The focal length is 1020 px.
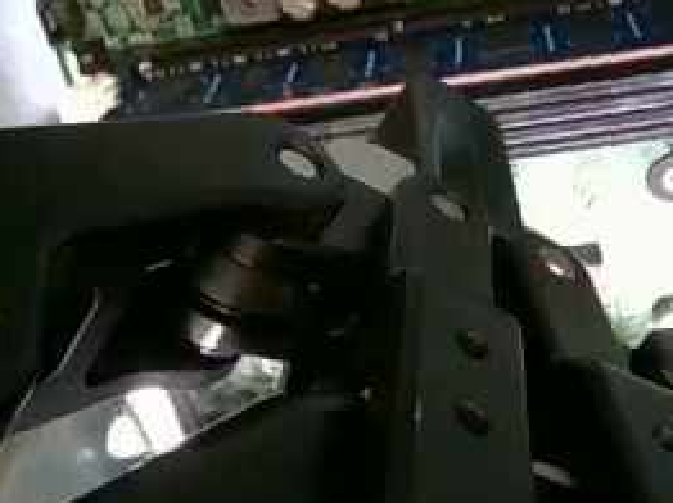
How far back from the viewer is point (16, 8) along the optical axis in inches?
8.60

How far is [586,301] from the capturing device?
0.120 m

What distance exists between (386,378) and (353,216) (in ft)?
0.111

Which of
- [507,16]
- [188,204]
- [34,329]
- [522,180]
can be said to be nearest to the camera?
[34,329]

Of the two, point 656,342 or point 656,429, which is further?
point 656,342

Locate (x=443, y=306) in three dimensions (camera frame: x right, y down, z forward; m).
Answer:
(0.010, 0.005, 0.095)

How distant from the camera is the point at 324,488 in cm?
8.0

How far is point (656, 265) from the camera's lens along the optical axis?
0.227 meters

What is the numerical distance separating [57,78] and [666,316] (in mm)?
149

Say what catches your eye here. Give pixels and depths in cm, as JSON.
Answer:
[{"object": "ram", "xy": [612, 16], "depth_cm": 17.8}]

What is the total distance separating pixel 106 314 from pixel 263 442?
2.8 cm

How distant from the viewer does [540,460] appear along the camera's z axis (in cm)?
9.9

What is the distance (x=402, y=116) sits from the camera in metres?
0.150

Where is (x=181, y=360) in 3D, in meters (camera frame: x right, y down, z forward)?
(-0.016, 0.011, 0.111)

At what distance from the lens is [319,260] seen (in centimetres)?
11.0

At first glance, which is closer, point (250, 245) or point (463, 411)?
point (463, 411)

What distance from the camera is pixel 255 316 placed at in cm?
11.0
